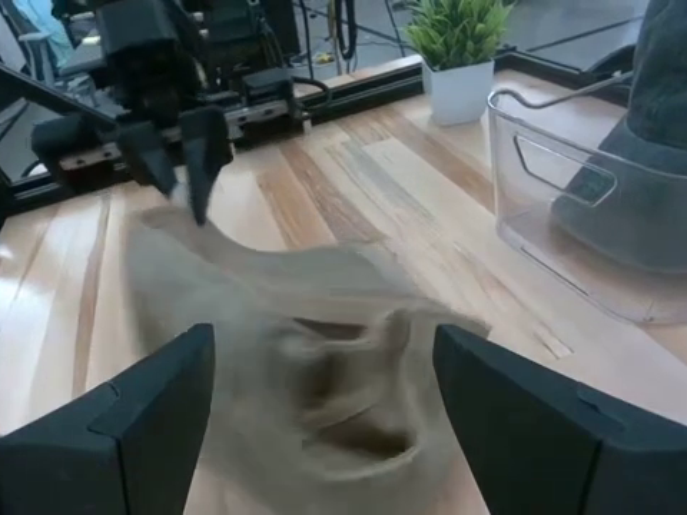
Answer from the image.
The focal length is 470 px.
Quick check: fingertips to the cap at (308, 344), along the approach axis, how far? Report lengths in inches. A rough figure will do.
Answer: 5 inches.
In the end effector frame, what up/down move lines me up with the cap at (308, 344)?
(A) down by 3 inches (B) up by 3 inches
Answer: (A) down by 3 inches
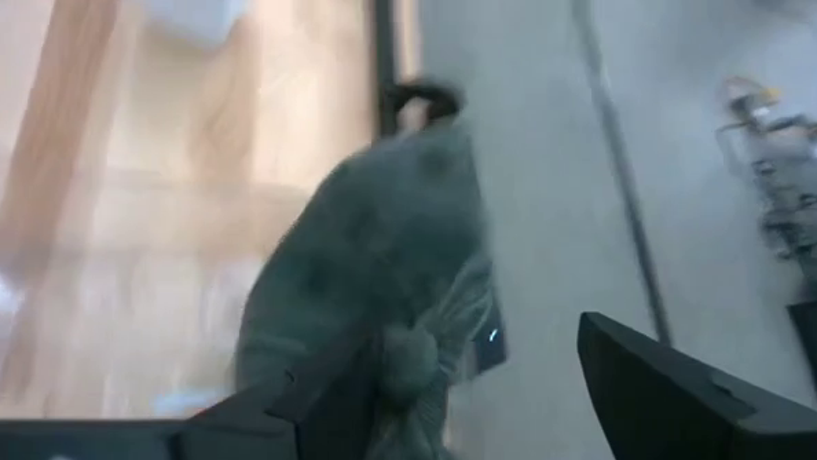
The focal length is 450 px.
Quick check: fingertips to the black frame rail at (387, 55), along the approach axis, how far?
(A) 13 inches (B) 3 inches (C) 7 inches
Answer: (A) 13 inches
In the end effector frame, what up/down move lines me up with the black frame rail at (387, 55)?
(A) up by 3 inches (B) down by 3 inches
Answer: (A) up by 3 inches
